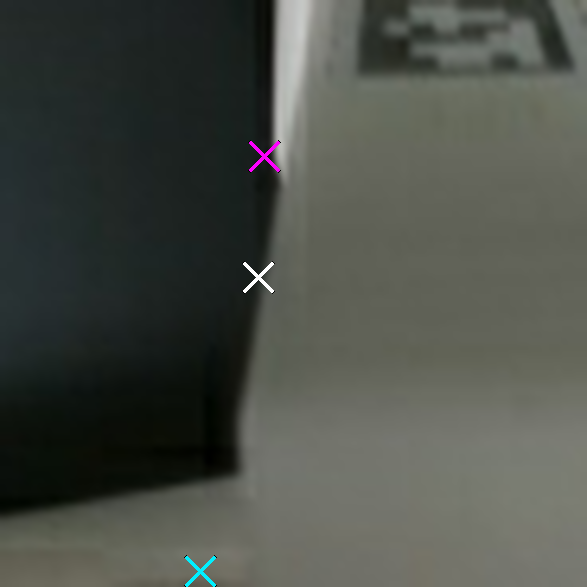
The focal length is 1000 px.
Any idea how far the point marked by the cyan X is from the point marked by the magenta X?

4.8 centimeters

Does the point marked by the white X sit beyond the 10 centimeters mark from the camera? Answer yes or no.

yes

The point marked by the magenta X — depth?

20.3 centimeters

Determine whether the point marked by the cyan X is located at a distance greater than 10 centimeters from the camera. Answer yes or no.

yes

